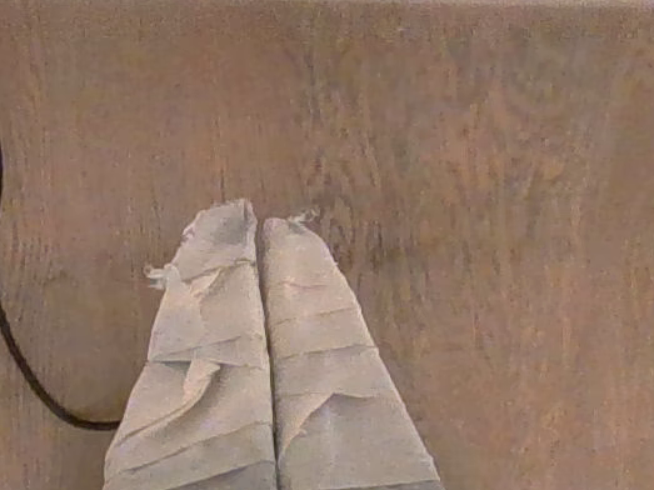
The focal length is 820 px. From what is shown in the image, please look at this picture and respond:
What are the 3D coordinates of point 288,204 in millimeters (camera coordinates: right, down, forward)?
(-43, -41, 832)

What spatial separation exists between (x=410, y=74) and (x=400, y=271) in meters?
0.22

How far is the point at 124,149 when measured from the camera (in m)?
0.77

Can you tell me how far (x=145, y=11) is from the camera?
0.77 m

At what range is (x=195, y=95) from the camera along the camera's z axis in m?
0.80

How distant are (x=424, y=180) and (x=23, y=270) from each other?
1.482 feet

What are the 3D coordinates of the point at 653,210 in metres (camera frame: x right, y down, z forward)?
(0.397, -0.042, 1.106)

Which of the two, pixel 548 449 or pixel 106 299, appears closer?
pixel 106 299

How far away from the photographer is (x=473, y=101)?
962 mm

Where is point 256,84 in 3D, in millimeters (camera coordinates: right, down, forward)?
(-75, -163, 832)

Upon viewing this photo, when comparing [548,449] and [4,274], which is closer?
[4,274]

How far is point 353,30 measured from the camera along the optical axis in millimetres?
881

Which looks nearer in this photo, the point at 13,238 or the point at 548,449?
the point at 13,238

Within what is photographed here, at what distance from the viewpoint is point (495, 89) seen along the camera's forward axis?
976mm

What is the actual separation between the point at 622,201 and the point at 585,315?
0.15m

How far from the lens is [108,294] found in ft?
2.53

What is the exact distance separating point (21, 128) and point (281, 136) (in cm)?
26.8

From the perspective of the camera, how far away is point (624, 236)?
3.565 ft

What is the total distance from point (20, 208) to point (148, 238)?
5.07 inches

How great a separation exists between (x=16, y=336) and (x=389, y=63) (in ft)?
1.60

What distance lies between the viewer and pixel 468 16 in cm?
94.9
